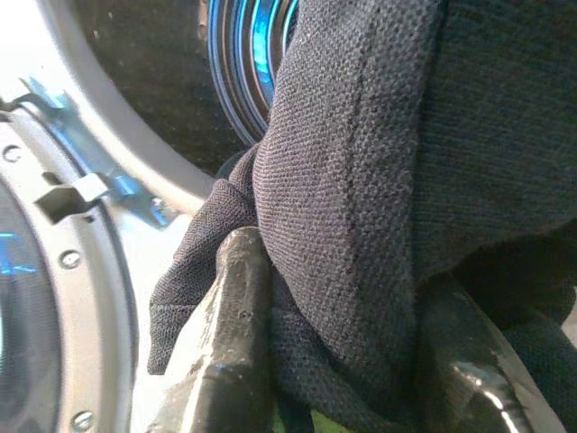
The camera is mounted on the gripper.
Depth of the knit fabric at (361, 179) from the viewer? about 5.5 cm
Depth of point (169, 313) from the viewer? about 9.9 cm
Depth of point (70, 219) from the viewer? about 22.3 cm
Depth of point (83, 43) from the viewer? about 25.4 cm
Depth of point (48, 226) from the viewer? about 21.8 cm
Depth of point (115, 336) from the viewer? about 23.0 cm
